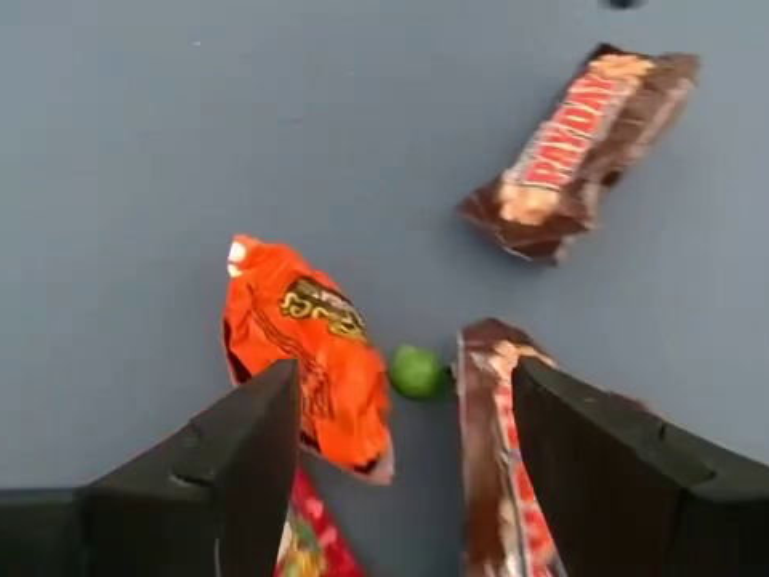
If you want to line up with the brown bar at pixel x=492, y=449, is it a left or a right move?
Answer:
Right.
